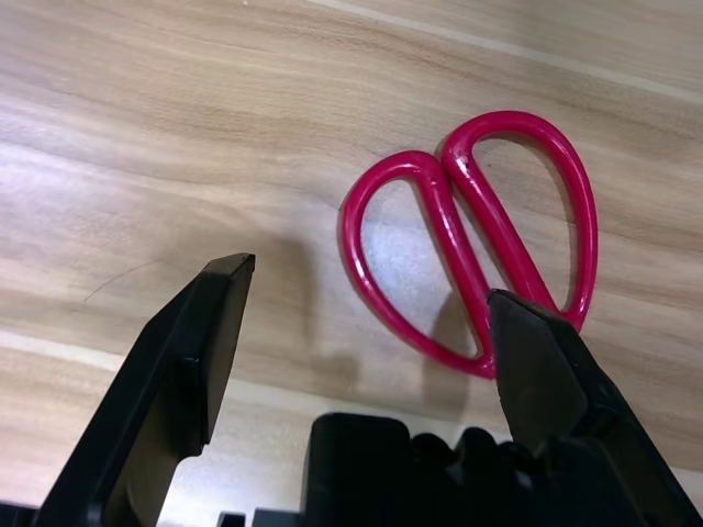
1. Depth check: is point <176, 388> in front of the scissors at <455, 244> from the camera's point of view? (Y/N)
Y
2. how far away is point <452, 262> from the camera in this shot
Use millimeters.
145 mm
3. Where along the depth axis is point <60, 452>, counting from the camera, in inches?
5.5 in
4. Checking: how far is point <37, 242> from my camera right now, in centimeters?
14.1 cm
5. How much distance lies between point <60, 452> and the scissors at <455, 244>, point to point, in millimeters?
144 mm
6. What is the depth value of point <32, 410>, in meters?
0.139 m
